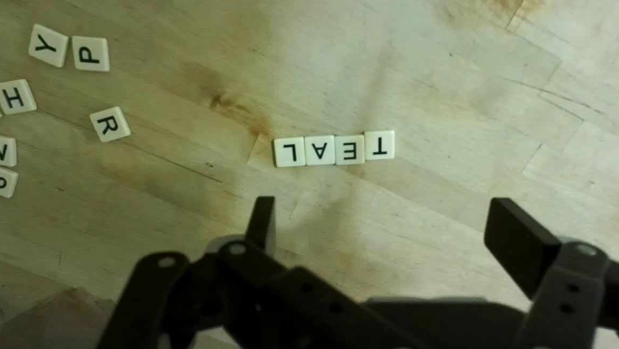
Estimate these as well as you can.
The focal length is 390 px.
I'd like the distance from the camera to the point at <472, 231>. 27.3 cm
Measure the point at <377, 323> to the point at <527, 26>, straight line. 22.0 cm
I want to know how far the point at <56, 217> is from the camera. 26.6 cm
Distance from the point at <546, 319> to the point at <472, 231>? 20.4 cm
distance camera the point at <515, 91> 24.1 cm
